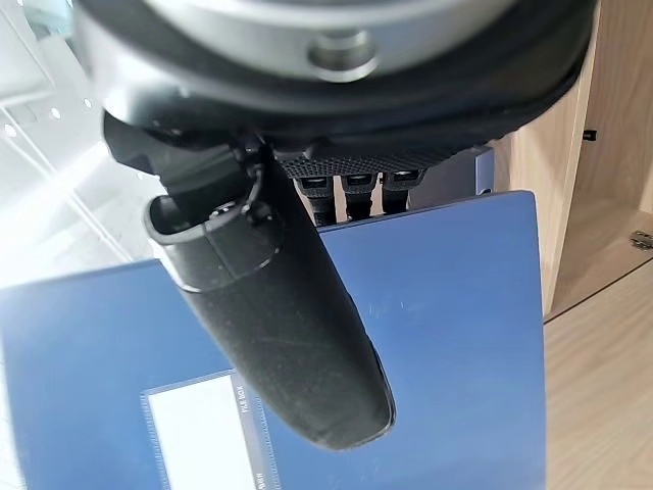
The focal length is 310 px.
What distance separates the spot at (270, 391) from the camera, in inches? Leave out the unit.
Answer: 3.0
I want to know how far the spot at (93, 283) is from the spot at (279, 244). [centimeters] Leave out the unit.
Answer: 12.4
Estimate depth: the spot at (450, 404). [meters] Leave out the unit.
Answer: 0.172
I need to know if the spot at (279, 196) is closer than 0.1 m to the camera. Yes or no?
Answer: Yes
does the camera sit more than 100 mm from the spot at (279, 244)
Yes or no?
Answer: No
